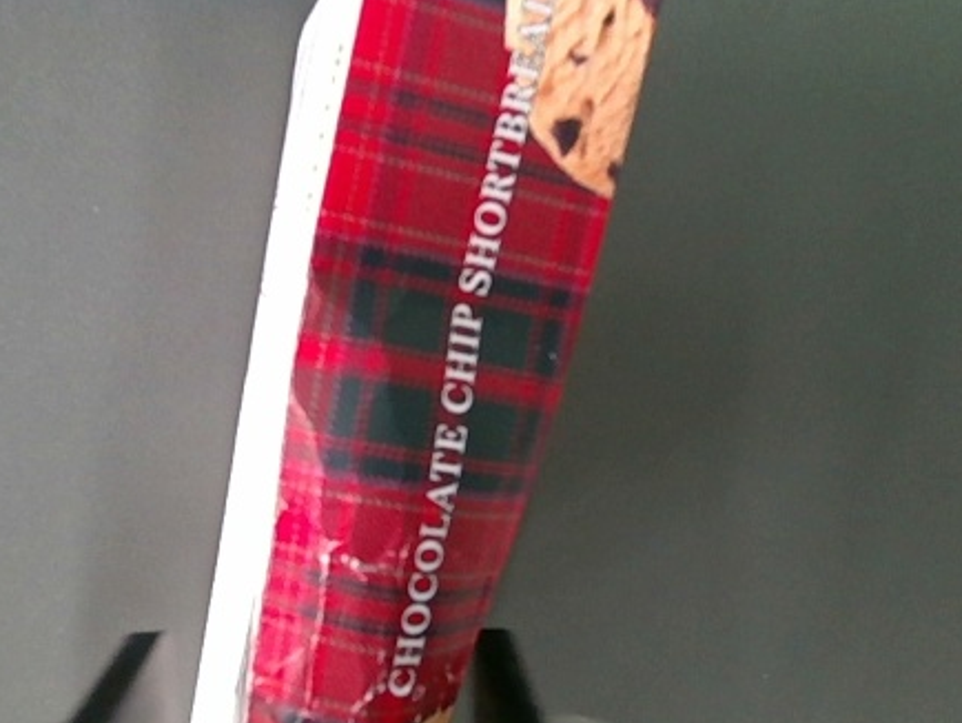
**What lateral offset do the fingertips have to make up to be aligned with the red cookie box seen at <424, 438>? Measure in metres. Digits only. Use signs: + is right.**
0.019

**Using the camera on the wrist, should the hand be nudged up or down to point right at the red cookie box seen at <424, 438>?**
up

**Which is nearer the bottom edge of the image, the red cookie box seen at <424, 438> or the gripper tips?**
the gripper tips

